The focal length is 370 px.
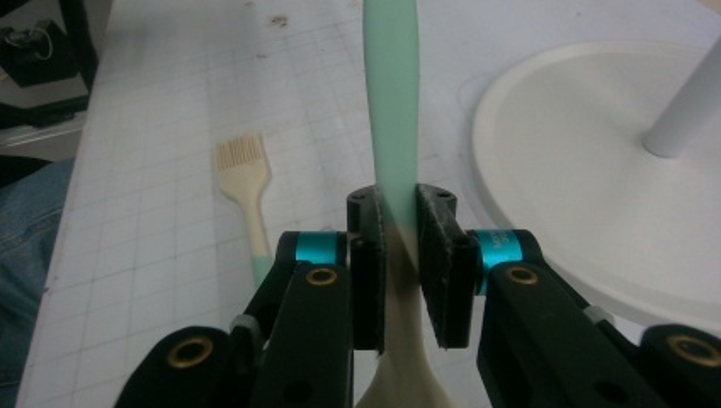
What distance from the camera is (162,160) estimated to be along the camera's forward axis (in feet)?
0.840

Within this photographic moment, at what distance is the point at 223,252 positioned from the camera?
209 mm

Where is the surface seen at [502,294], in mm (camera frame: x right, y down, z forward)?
(25, 16, 65)

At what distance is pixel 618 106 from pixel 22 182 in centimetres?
48.4

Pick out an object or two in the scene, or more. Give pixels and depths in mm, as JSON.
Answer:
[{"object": "green handle", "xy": [391, 84], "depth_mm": 94}]

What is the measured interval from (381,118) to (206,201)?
17.3 centimetres

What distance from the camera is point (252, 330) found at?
0.063 m

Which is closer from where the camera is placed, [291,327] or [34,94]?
[291,327]

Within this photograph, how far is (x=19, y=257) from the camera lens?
0.307 m

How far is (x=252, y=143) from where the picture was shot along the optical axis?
0.814 ft

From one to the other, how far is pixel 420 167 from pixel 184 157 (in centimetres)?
16.2

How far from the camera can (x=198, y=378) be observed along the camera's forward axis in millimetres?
50

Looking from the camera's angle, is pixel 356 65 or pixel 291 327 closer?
pixel 291 327

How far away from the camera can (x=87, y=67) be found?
0.368 metres

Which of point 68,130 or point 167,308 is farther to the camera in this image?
point 68,130

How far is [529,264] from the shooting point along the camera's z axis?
2.84 inches

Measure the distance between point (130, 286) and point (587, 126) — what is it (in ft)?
0.921

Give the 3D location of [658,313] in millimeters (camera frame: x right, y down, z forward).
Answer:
(128, 48, 158)
